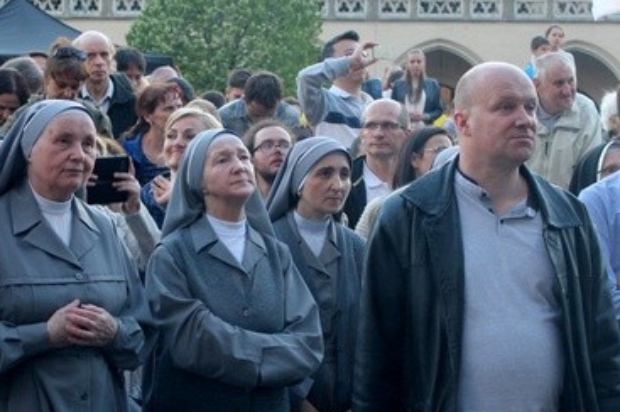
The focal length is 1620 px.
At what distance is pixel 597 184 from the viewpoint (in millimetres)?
8172

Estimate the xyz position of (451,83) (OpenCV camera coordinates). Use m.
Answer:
(4.89, -4.22, 56.41)

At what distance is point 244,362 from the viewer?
7047 millimetres

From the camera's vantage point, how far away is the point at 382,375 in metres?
5.90

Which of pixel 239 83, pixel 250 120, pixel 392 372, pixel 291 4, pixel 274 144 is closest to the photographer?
pixel 392 372

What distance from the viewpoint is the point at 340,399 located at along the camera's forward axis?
7.92 meters

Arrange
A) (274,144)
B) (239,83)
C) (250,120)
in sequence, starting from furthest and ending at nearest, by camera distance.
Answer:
(239,83) > (250,120) > (274,144)

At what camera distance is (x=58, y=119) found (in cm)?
668

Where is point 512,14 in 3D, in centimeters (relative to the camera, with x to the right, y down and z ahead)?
(665, -629, 5389)

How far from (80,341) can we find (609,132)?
679 cm

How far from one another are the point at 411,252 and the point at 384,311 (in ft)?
0.78

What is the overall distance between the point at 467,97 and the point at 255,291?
173cm

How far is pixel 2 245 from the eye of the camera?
21.6ft

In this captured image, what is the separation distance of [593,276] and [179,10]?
40657mm

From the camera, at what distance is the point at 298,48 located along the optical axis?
46139 mm

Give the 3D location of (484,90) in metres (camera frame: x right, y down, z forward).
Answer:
(0.63, -0.42, 5.95)

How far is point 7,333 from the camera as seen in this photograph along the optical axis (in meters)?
6.41

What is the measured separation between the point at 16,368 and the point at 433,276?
180 cm

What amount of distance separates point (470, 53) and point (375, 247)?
48478 mm

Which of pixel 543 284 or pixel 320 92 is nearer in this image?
pixel 543 284

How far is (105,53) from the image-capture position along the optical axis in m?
11.5

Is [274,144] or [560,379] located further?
[274,144]
